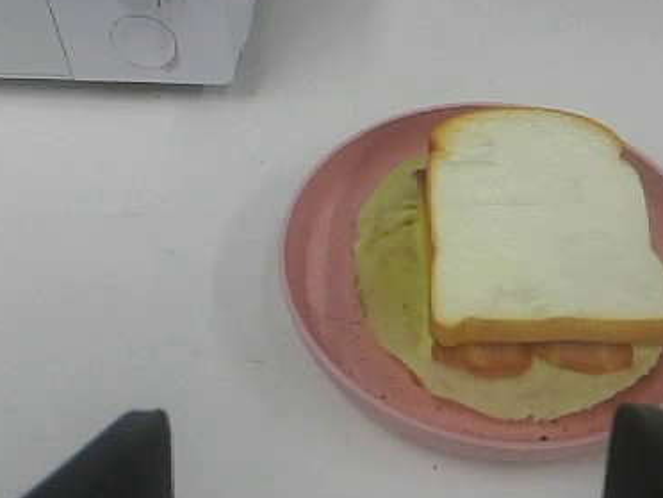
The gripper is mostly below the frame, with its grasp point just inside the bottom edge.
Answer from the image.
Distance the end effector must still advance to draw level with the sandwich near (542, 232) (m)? 0.273
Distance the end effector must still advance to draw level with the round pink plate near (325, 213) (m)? 0.336
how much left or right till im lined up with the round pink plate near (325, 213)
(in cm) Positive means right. -2.5
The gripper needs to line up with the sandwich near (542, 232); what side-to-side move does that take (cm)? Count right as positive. +7.5
